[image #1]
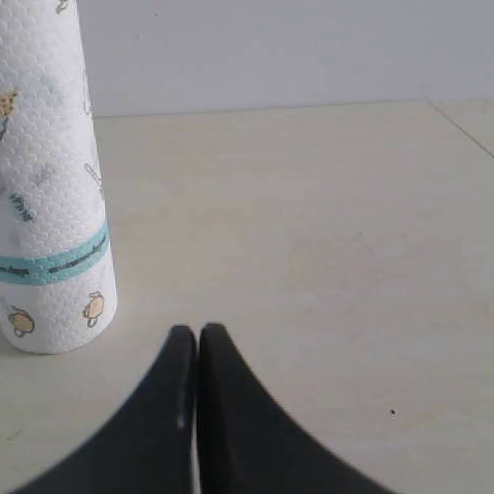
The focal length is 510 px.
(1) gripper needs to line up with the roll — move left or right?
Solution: left
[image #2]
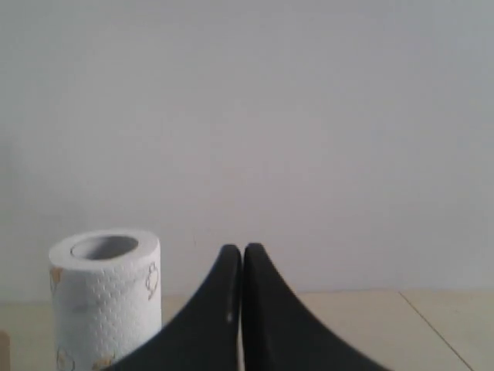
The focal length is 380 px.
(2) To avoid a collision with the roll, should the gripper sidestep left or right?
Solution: right
